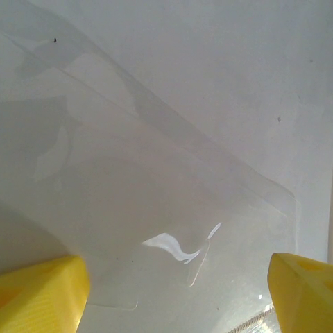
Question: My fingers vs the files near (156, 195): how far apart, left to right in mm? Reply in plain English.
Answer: 7 mm to the left to line up with the files near (156, 195).

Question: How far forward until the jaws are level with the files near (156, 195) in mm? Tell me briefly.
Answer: Roughly 20 mm ahead of the tips.

